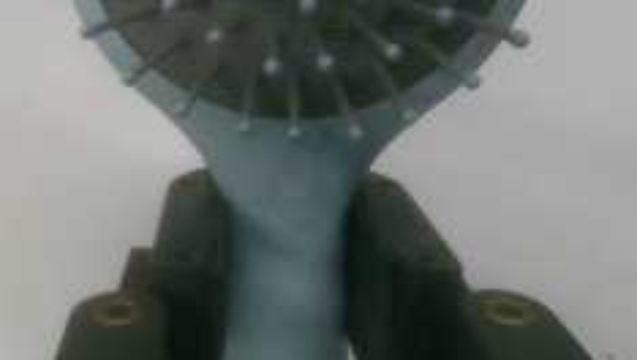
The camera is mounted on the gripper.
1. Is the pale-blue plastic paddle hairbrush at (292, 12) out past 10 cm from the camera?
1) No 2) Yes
1
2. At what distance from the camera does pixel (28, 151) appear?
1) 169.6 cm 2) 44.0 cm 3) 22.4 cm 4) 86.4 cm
3
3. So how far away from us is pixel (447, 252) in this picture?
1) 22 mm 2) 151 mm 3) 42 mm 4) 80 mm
4
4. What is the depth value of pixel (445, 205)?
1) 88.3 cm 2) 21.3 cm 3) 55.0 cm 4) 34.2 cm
2
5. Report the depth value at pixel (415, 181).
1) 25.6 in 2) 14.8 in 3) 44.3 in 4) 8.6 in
4
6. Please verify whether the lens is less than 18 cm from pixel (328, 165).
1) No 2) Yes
2
